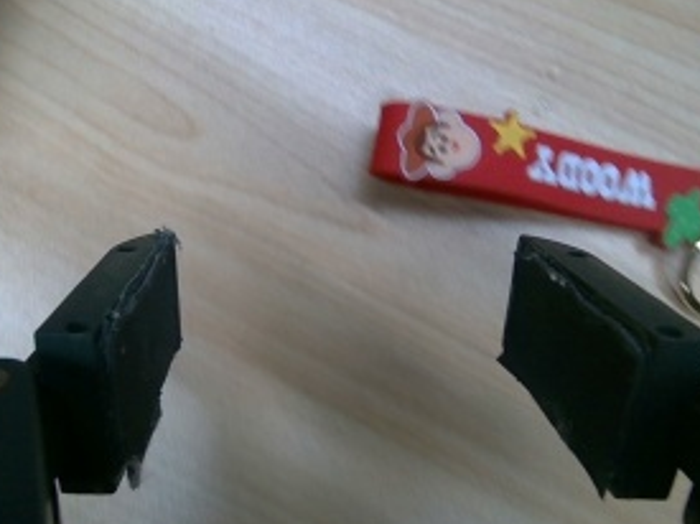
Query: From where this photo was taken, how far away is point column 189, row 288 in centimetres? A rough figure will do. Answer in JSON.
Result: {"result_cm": 13}
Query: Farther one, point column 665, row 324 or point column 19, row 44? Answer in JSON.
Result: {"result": "point column 19, row 44"}
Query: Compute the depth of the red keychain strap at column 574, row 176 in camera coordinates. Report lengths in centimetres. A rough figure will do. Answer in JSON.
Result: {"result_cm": 13}
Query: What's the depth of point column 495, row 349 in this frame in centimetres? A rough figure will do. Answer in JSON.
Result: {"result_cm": 13}
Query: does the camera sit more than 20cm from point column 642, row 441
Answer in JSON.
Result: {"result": false}
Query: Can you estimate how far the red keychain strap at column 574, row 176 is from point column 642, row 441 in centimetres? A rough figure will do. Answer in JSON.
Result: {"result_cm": 7}
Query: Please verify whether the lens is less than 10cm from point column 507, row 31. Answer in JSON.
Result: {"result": false}
